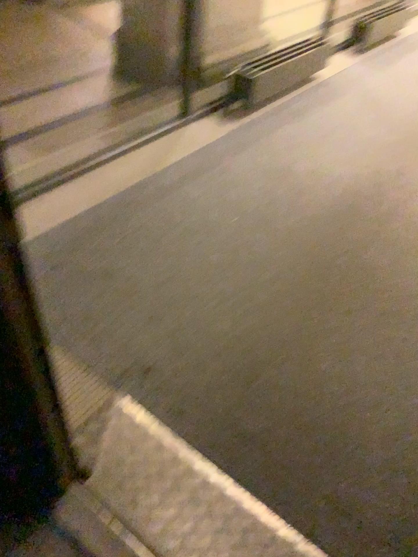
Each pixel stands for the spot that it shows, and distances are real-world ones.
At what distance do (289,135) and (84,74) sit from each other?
187cm

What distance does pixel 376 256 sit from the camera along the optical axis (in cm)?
233

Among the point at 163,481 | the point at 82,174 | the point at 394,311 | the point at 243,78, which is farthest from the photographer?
the point at 243,78

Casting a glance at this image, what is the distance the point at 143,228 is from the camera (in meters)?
2.34

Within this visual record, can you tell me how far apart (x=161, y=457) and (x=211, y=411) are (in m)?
0.24

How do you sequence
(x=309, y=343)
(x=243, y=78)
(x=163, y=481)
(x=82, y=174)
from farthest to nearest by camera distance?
(x=243, y=78) > (x=82, y=174) > (x=309, y=343) > (x=163, y=481)

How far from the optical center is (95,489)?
1.33m

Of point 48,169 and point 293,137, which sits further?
point 293,137

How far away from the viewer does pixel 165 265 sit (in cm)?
215

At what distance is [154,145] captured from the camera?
2998mm

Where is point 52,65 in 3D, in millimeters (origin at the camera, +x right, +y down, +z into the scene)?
(-1348, -1794, 3988)

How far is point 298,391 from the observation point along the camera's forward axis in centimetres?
169

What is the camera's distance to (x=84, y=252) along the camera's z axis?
2162 mm

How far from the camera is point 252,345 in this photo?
183cm

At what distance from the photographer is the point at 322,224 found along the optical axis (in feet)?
8.17

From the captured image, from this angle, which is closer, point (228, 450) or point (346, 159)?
point (228, 450)

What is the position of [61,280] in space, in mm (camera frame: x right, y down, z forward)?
(-642, 35, 2012)

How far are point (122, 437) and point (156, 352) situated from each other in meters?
0.37

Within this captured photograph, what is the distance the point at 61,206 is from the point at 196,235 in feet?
2.39

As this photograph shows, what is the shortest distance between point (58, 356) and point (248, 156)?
6.04 feet

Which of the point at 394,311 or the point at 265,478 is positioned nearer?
the point at 265,478

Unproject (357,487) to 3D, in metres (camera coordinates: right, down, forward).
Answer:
(0.47, 0.67, 1.44)

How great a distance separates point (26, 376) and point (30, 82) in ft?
11.1
